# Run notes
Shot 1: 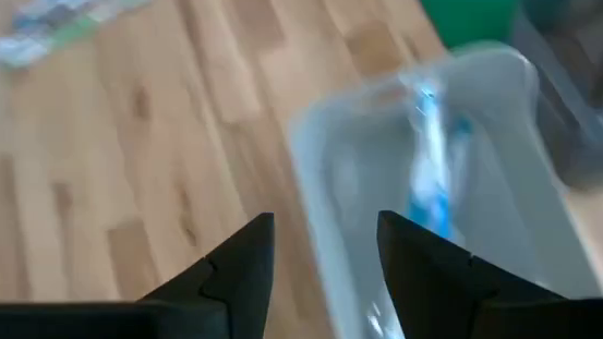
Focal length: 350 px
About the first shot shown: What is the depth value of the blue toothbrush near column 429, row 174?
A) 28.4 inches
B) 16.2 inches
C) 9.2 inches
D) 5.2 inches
C
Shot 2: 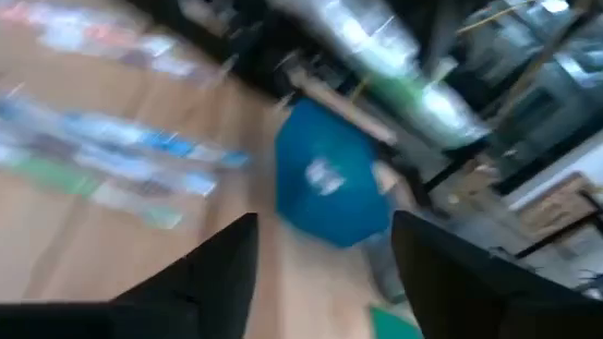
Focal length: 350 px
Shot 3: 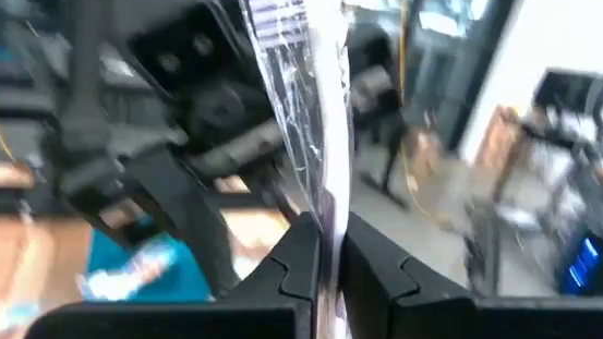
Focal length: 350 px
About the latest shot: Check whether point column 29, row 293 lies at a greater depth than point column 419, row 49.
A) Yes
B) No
B
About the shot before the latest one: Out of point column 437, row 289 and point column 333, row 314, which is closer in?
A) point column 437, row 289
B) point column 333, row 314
A
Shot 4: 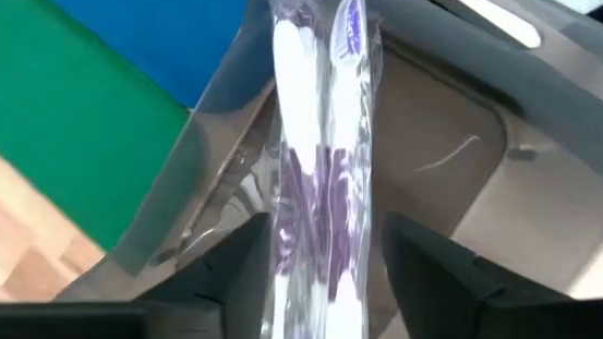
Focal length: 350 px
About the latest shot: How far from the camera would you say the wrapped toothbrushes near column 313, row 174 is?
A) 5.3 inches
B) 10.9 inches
A
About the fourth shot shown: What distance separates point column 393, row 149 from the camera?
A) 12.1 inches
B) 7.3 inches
B
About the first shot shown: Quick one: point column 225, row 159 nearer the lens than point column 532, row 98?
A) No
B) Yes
A
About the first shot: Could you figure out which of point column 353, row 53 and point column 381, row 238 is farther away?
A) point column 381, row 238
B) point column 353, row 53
B
